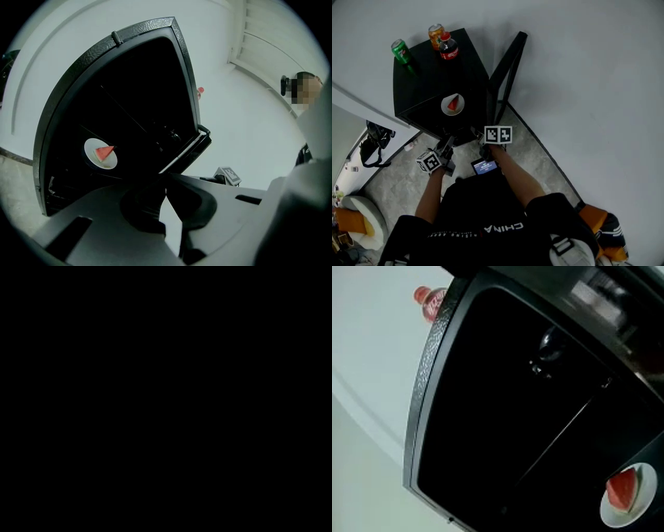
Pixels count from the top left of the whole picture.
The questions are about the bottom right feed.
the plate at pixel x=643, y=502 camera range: 0.205 m.
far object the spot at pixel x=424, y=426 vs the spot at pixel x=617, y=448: The spot at pixel x=617, y=448.
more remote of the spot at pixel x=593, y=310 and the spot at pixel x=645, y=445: The spot at pixel x=645, y=445.
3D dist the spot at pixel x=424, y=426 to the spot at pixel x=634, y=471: 0.373 m.
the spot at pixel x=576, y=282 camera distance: 0.082 m.
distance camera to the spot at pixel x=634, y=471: 0.262 m.
